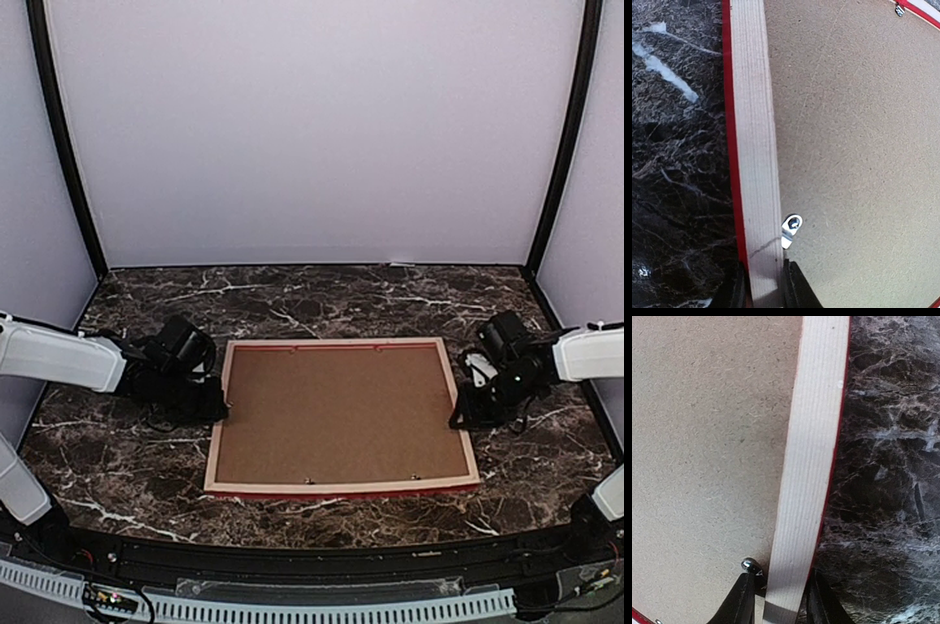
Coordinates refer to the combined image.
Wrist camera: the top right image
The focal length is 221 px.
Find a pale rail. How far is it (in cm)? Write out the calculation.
Pixel: (755, 148)
Endpoints: (729, 155), (776, 152)
Span in the image = √((776 − 729)² + (155 − 152)²) = 47 px
True span ≈ 1.9 cm
Distance from the camera = focal length × true span ÷ span in the image = 221 × 1.9 ÷ 47 = 8.9 cm
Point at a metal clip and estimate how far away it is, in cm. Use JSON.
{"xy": [790, 229], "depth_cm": 10.2}
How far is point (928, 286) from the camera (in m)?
0.145
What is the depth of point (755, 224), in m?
0.084
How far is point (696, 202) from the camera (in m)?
0.093
